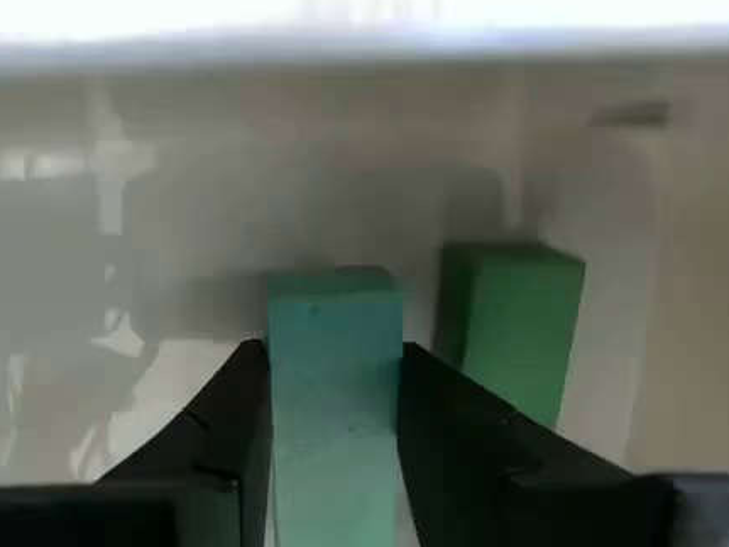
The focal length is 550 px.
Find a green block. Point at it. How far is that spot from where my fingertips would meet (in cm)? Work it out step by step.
Where the fingertips would meet: at (345, 371), depth ≈ 10.9 cm
Green block: at (509, 283), depth ≈ 11.3 cm
Forward = object depth - fingertip depth = 11.3 - 10.9 = 0.4 cm
Right of the fingertips ≈ 3.4 cm
Down from the fingertips ≈ -1.7 cm
Distance = √(forward² + right² + down²) = √(0.4² + 3.4² + (-1.7)²) = 3.8 cm
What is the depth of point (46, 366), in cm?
12.2
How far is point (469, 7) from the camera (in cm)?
11.3
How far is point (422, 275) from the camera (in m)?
0.125
